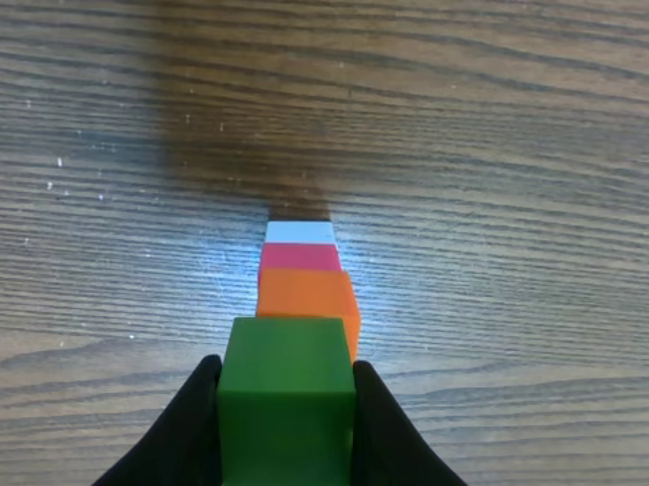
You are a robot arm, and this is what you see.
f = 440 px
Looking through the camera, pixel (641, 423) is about 226 mm away.
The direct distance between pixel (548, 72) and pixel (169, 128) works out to 139 mm.
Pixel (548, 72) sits 166 mm from the camera.
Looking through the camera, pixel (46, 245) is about 173 mm away.
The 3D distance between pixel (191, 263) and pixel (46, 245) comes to 60 mm.
